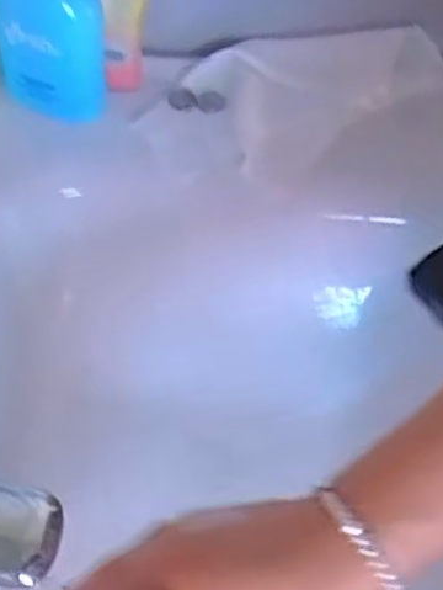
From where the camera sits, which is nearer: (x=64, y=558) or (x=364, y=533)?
(x=364, y=533)

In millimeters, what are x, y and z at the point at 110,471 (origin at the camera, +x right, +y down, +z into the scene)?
(-80, 126, 618)

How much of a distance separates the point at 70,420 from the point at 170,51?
27.4 centimetres

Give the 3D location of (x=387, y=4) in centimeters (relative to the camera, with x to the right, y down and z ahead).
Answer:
(10.7, -19.0, 63.1)

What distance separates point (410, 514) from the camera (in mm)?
329

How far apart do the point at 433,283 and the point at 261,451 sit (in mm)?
265

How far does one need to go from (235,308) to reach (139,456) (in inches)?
4.95

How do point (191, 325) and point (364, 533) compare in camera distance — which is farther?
point (191, 325)

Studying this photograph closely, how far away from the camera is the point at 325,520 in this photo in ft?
1.135

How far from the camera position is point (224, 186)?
0.588 meters

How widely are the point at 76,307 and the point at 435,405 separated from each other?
31.4 cm

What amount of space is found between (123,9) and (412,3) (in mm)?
192

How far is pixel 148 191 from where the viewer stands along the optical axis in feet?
1.948

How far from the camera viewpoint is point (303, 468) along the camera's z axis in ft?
2.049

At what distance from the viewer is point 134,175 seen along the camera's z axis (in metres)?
0.595

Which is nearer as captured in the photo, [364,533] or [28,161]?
[364,533]

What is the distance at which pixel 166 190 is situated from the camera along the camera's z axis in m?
0.591

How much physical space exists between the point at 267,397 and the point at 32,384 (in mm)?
167

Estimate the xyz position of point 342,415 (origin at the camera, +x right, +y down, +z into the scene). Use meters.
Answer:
(0.084, 0.085, 0.624)

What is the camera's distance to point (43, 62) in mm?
570

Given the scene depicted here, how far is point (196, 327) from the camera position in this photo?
618 mm
